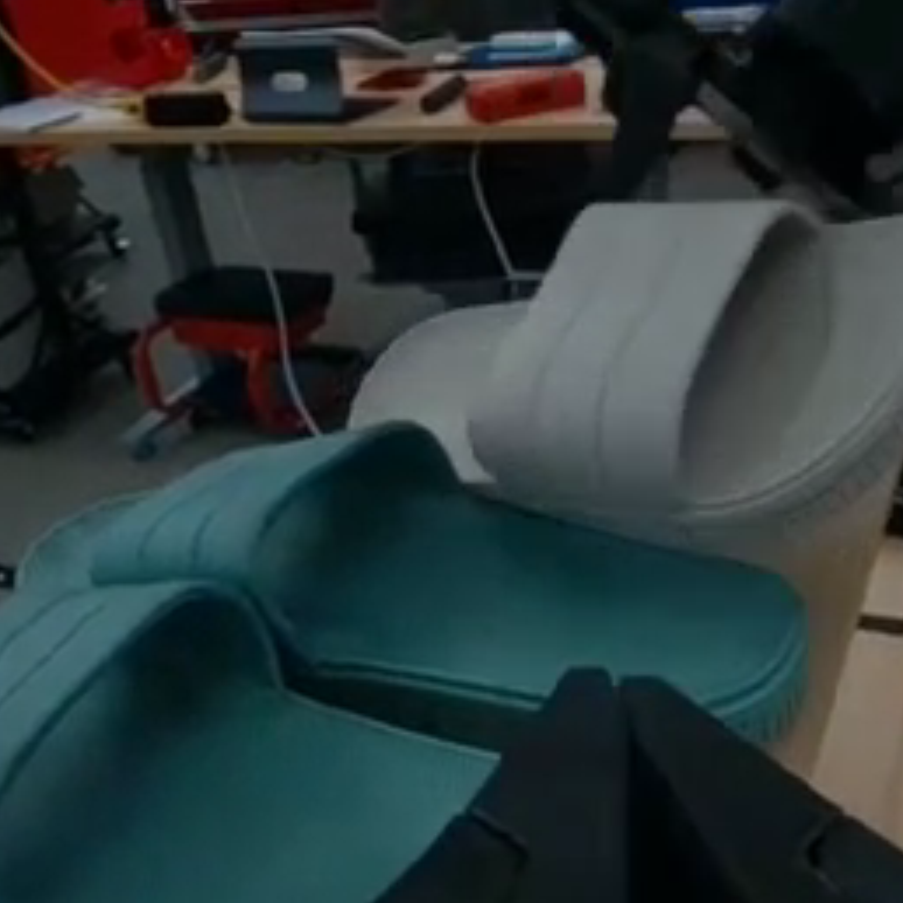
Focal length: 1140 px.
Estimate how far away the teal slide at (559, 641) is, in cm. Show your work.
Physical size ≈ 19.9 cm
Edges: (175, 482), (779, 733)
Size in the image = √((779 - 175)² + (733 - 482)²) = 654 px
Distance = focal length × physical size / size in the image = 1140 × 19.9 / 654 = 34.7 cm
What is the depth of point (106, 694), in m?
0.312
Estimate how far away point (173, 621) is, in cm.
30.3
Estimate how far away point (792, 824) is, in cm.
7.4
